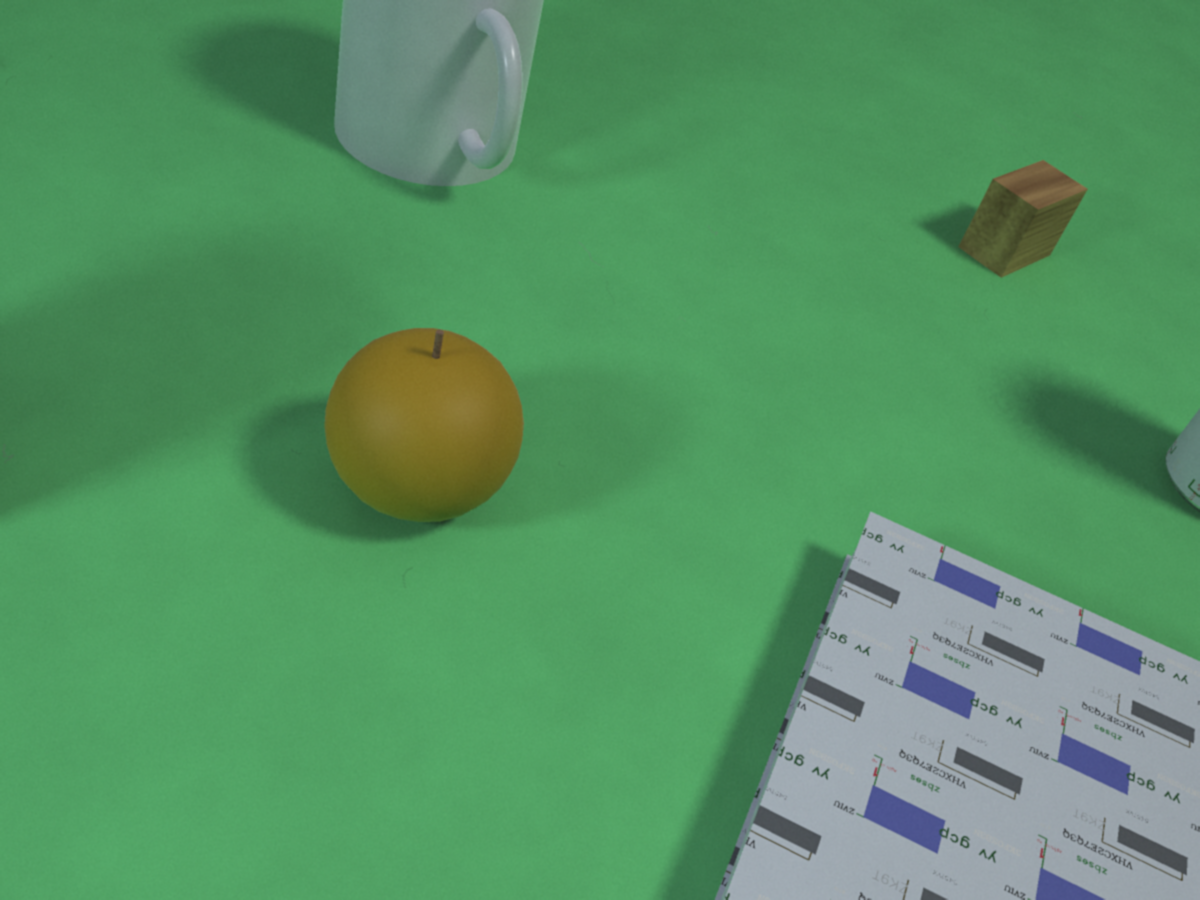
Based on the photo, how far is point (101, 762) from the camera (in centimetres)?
33.4

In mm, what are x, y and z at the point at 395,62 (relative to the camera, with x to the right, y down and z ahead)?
(-88, -167, 527)

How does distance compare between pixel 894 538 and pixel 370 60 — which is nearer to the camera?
pixel 894 538

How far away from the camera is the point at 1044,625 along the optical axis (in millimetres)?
413

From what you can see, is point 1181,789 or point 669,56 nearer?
point 1181,789

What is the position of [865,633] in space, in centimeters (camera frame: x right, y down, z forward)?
(8.6, 5.9, 39.3)

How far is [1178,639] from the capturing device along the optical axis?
45.8cm

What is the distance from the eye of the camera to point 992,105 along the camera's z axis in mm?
762

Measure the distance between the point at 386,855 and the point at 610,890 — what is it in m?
0.063

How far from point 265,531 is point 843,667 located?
7.57 inches

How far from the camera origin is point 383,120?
547 mm

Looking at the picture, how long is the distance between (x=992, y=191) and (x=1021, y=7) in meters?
0.369

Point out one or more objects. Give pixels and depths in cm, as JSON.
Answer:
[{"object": "mug", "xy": [434, 85], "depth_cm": 53.1}]

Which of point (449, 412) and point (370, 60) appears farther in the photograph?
point (370, 60)

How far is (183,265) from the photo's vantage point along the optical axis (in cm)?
48.9

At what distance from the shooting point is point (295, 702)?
0.360m

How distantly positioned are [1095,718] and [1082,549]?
0.110 m

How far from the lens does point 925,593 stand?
41.2 centimetres
